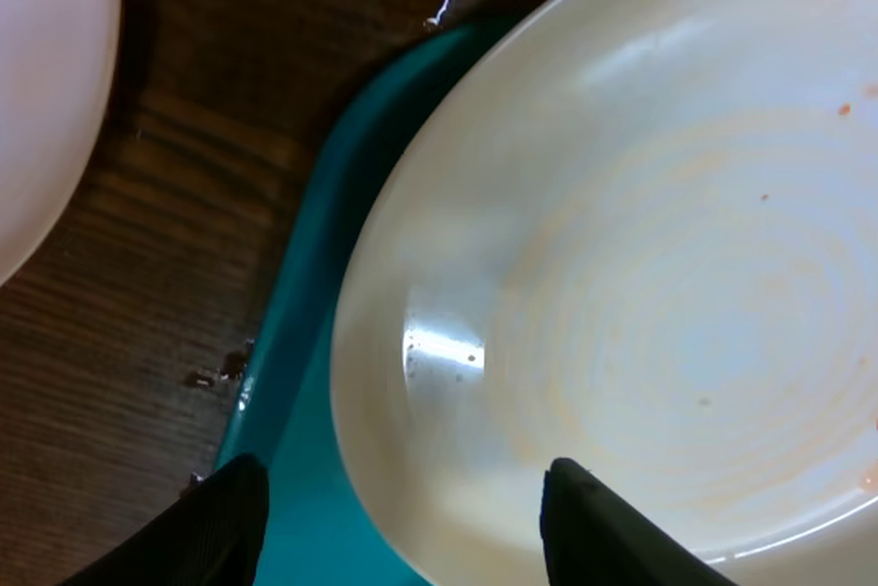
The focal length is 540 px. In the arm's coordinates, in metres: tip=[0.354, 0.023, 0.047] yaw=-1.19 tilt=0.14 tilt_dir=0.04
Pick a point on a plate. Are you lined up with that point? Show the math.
Plate: pixel (635, 289)
Where the gripper would land: (396, 387)
Error right in the picture ≈ 0.058 m
Error up in the picture ≈ 0.022 m
Picture right, in the arm's axes = (cos(yaw), sin(yaw)) = (cos(-1.19), sin(-1.19)) = (0.372, -0.928)
Picture up, in the arm's axes = (-sin(yaw), cos(yaw)) = (0.928, 0.372)
Move = error right * picture right + error up * picture up = 0.058 * (0.372, -0.928) + 0.022 * (0.928, 0.372) = (0.042, -0.046) m
Target = tip + move = (0.354, 0.023) + (0.042, -0.046) = (0.396, -0.023) m
Length of the move = sqrt(0.042^2 + (-0.046)^2) = 0.062 m
Lined up (within 0.02 m)? 0.062 >= 0.02, so no
